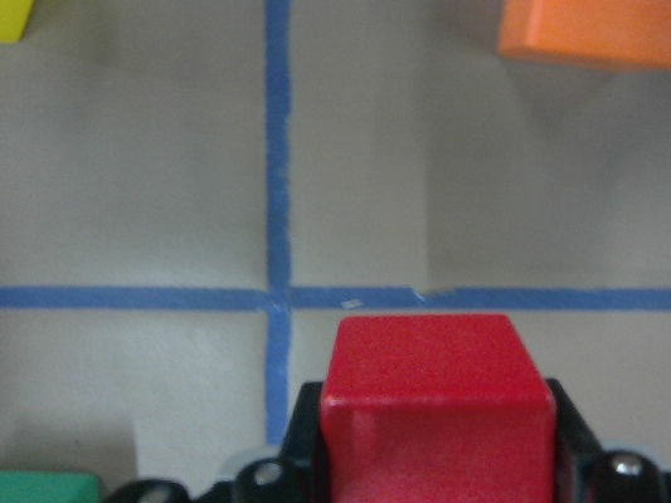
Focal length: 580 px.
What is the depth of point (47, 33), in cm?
21.8
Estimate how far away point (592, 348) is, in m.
0.244
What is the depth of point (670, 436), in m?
0.252
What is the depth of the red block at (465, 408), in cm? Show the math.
Actual size ≈ 5.0 cm
Opposite edges: (321, 408), (554, 408)
Size in the image = 554 − 321 = 233 px
Depth = focal length × actual size ÷ size in the image = 580 × 5.0 ÷ 233 = 12.4 cm
